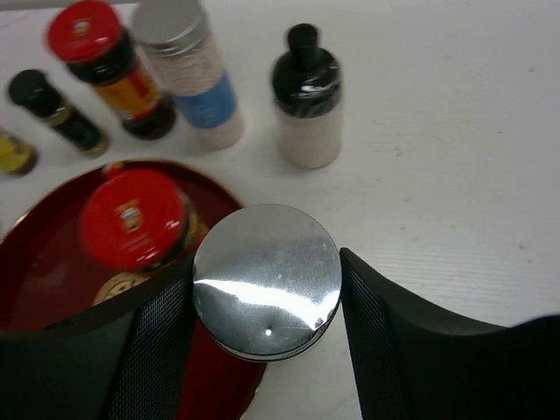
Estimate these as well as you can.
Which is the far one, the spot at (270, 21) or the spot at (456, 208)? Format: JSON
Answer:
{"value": "spot at (270, 21)"}
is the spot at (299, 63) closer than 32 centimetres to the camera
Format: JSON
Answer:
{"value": true}
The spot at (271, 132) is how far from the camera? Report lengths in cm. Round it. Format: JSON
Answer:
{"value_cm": 38}
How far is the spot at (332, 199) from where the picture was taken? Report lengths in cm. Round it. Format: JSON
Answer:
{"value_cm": 35}
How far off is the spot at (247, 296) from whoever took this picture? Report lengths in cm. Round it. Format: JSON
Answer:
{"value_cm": 12}
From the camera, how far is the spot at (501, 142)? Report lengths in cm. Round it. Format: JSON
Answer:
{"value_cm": 35}
